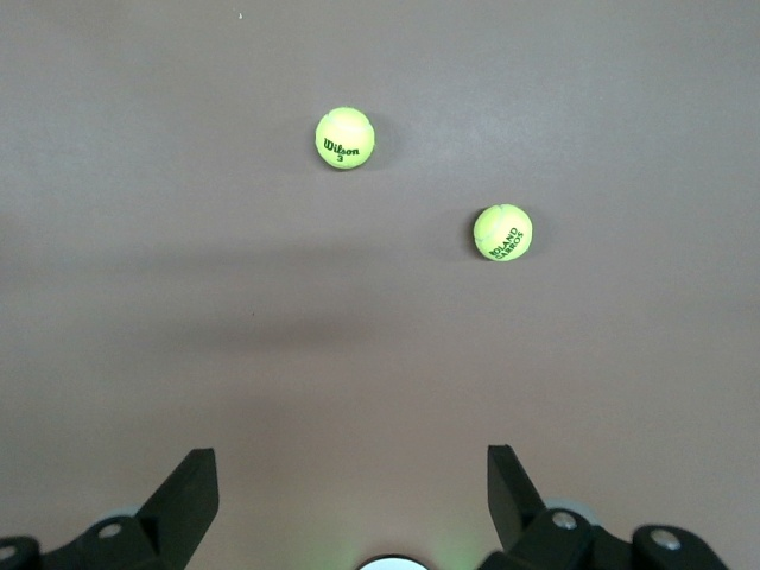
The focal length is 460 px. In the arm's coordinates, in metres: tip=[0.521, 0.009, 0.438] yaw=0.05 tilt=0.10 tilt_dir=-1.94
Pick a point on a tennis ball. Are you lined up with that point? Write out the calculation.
Tennis ball: at (344, 130)
Going straight down, the gripper lands at: (385, 261)
Error right in the picture: about -0.041 m
Error up in the picture: about 0.156 m
Picture right, in the arm's axes = (cos(yaw), sin(yaw)) = (cos(0.05), sin(0.05)) = (0.999, 0.050)
Picture up, in the arm's axes = (-sin(yaw), cos(yaw)) = (-0.050, 0.999)
Move = error right * picture right + error up * picture up = -0.041 * (0.999, 0.050) + 0.156 * (-0.050, 0.999) = (-0.049, 0.154) m
Goal = tip + move = (0.521, 0.009) + (-0.049, 0.154) = (0.472, 0.163) m
Length of the move = sqrt((-0.049)^2 + 0.154^2) = 0.162 m
Lined up (within 0.02 m)? 0.162 >= 0.02, so no
